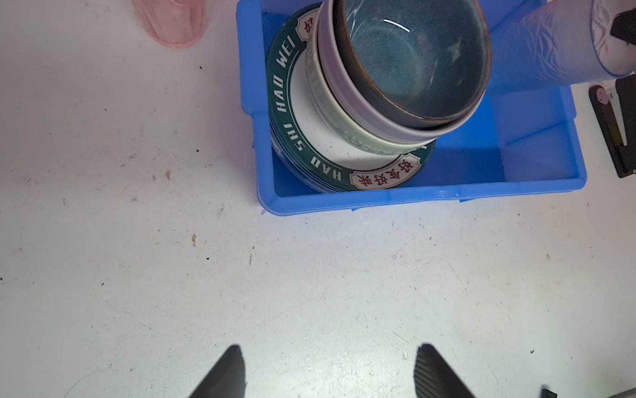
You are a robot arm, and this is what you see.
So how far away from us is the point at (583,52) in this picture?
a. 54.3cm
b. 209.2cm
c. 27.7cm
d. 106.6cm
c. 27.7cm
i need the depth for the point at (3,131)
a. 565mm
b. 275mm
b. 275mm
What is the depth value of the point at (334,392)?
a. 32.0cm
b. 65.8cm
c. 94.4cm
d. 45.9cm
a. 32.0cm
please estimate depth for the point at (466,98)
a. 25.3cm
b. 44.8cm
a. 25.3cm
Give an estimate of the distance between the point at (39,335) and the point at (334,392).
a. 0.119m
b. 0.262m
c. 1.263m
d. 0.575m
b. 0.262m
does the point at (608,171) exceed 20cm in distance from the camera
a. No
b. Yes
b. Yes
